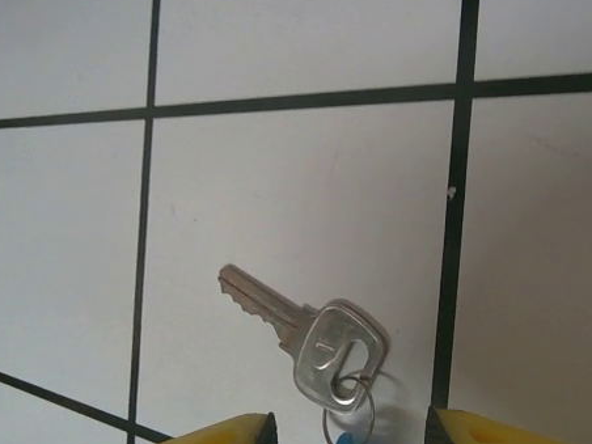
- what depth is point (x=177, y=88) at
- 16.1 centimeters
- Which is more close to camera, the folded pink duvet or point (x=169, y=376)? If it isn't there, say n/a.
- n/a
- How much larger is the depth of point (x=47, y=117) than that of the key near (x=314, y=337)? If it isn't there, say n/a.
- 7.1 centimeters
